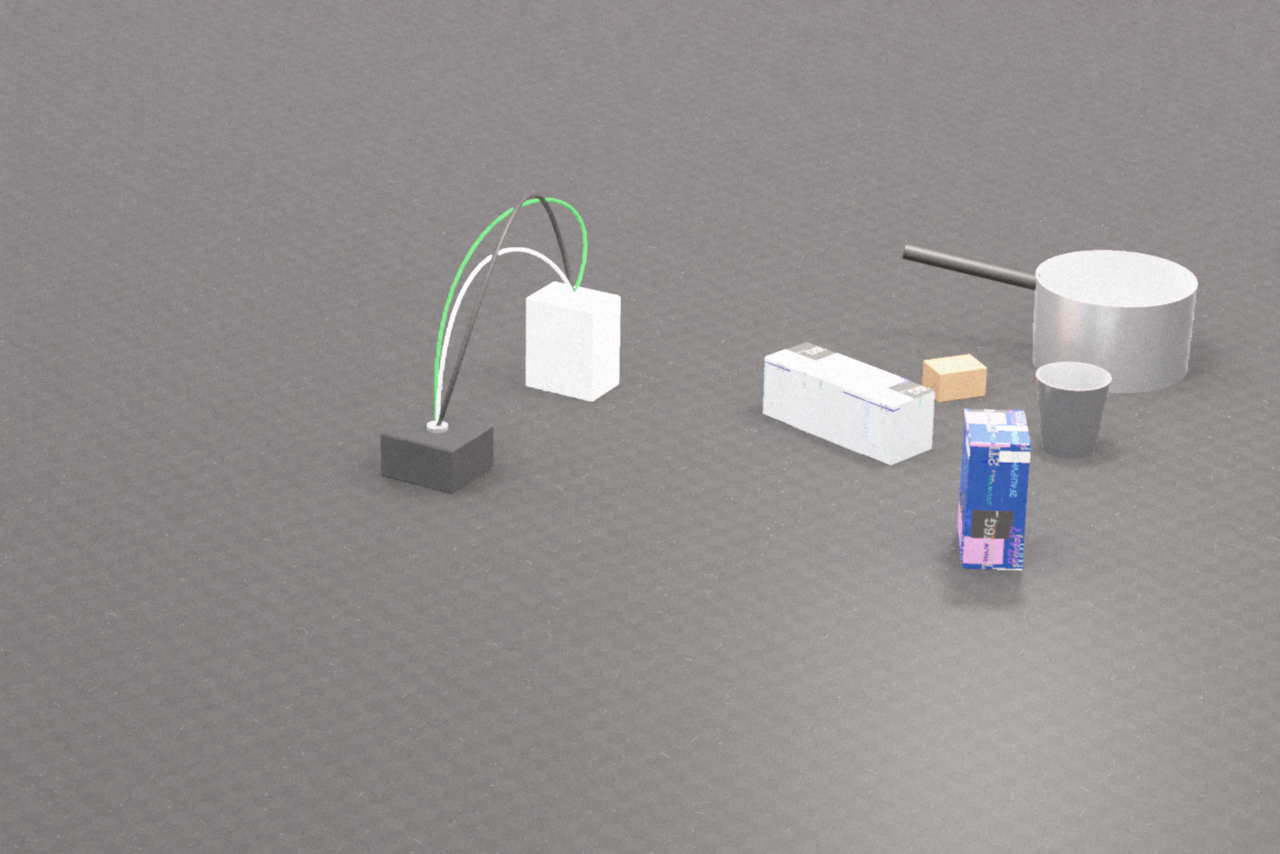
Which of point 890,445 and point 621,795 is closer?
point 621,795

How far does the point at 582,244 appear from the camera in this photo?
4.575m

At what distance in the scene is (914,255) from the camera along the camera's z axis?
4170mm

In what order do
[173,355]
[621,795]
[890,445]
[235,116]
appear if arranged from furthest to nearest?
[235,116] > [173,355] > [890,445] > [621,795]

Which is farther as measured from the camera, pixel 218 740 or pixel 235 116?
pixel 235 116

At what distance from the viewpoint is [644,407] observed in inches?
159.35

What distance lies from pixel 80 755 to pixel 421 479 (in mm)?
708

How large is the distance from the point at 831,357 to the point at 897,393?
0.430ft

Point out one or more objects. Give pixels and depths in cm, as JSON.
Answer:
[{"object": "pot", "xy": [1094, 329], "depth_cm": 408.7}]

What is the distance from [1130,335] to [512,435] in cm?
77.0

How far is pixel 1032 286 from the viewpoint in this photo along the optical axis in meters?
4.167

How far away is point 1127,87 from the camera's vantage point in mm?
5285

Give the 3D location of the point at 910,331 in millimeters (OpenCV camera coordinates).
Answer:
(348, -123, 4295)

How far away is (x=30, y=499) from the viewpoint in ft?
12.370

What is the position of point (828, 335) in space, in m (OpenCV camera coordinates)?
(0.241, -0.117, 4.277)

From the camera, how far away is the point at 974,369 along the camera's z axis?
4079 millimetres

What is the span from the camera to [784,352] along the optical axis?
4.016 metres

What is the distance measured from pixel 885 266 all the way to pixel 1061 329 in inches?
17.81
